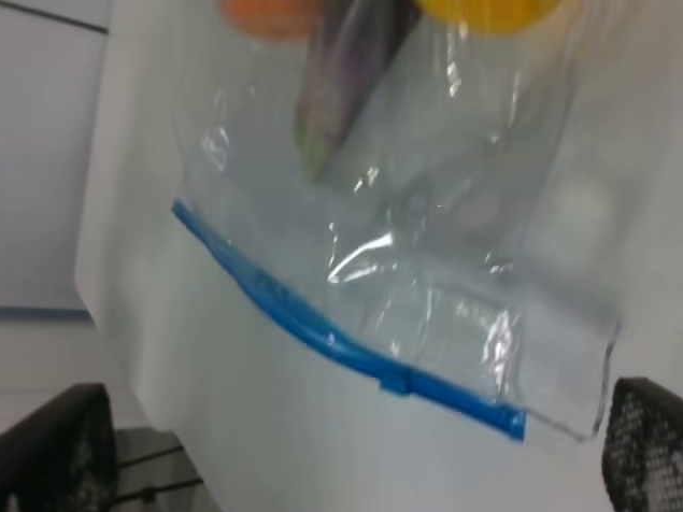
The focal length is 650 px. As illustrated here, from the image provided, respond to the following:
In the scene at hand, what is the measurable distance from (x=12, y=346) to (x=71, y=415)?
4.468 feet

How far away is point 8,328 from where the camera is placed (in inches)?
50.92

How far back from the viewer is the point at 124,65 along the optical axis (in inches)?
28.62

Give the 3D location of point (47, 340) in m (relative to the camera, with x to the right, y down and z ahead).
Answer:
(-0.589, 0.170, 1.329)

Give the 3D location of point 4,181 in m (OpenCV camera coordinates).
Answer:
(-0.426, -0.095, 0.839)

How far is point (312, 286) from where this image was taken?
0.370 m

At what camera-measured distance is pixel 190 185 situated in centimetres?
53.7

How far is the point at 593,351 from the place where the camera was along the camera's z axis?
220mm

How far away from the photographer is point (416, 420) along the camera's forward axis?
0.952 ft

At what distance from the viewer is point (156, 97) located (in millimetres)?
627

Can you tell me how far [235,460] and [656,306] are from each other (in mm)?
314

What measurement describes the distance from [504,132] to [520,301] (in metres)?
0.067

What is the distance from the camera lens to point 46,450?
0.094 m

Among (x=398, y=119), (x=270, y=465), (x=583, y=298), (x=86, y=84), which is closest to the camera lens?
(x=583, y=298)

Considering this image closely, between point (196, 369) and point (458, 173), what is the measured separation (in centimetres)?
30.5

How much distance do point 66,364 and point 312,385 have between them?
1.149 meters

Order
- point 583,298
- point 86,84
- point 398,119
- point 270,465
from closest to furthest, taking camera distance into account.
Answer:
point 583,298 → point 398,119 → point 270,465 → point 86,84

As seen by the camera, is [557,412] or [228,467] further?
[228,467]

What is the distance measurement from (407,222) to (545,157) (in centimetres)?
7.9

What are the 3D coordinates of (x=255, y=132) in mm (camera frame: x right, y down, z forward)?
(-58, -83, 442)

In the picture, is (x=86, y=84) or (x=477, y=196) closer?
(x=477, y=196)

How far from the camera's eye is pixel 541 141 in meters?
0.244

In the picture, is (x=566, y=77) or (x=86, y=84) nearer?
(x=566, y=77)
